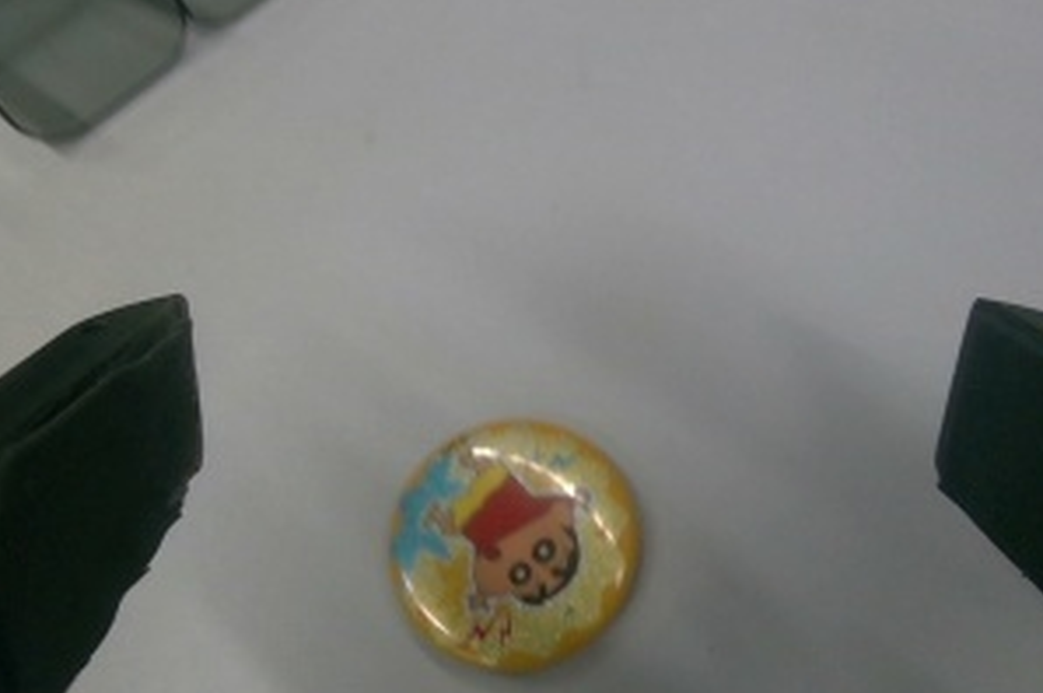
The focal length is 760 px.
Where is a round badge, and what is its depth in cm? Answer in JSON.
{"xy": [519, 519], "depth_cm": 13.6}
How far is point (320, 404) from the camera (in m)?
0.16
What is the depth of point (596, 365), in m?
0.16
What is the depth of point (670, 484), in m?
0.14
